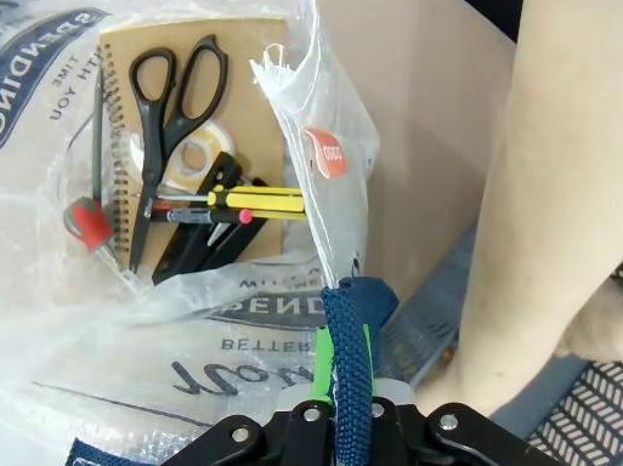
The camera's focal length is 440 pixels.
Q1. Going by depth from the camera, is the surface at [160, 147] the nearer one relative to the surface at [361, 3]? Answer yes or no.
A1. yes

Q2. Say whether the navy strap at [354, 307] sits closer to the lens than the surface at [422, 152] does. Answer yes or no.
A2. yes

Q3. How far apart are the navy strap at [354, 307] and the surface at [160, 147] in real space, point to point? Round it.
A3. approximately 18 cm

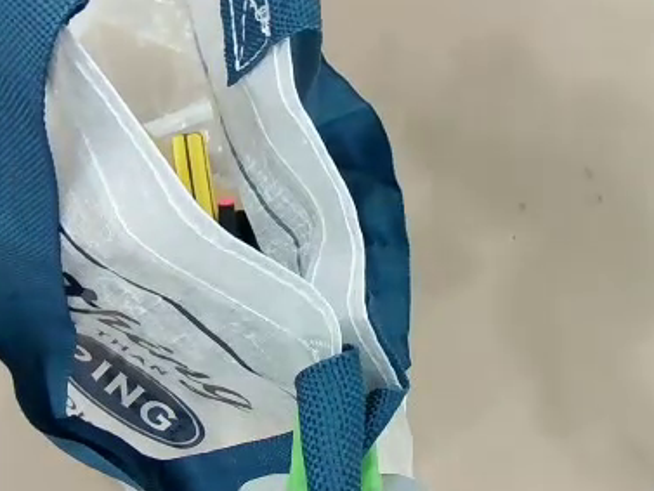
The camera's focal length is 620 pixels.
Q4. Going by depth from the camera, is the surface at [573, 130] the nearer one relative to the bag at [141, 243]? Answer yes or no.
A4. no

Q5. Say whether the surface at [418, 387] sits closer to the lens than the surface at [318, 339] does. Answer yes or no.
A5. no

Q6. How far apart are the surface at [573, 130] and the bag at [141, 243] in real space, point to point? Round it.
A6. approximately 45 cm

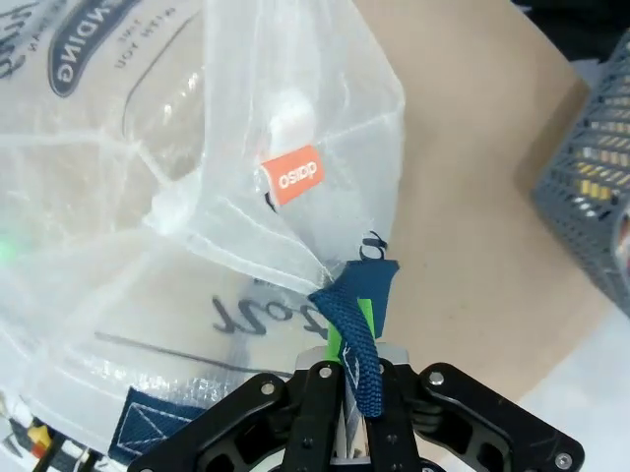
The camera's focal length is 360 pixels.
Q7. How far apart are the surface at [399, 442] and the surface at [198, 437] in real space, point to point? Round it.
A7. approximately 5 cm

